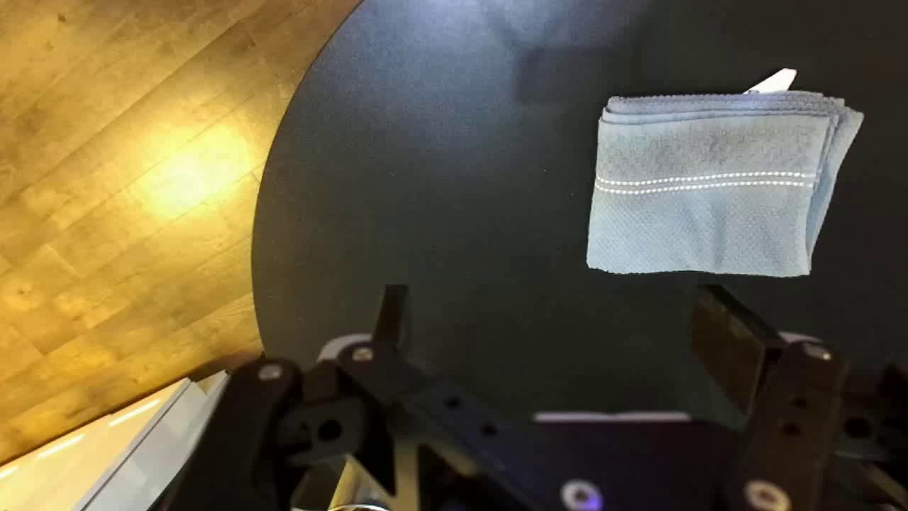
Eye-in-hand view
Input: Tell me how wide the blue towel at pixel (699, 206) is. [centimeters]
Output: 21.2cm
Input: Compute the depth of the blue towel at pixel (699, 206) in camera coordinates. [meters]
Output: 0.500m
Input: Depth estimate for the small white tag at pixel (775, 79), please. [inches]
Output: 18.5in
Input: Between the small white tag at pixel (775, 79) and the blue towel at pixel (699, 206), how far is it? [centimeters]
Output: 12.8cm
